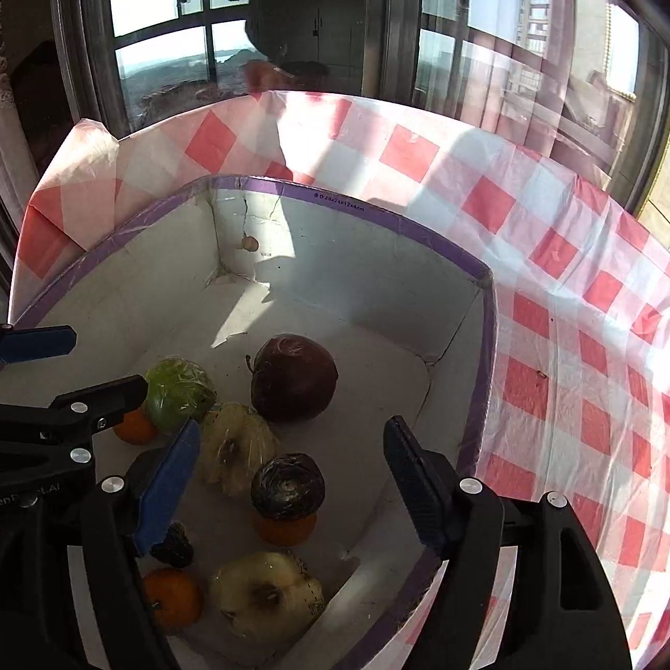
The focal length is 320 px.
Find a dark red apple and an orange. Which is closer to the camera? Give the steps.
Dark red apple: pixel (294, 378), depth ≈ 19.8 cm
Orange: pixel (285, 528), depth ≈ 16.7 cm
Comparison: 16.7 < 19.8
Closer: orange
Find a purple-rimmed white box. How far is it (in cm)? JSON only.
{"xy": [341, 198], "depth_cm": 21.3}
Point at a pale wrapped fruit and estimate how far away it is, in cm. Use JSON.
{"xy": [238, 446], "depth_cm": 19.5}
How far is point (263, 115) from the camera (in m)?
0.31
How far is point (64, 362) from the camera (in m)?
0.20
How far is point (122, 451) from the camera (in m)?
0.22
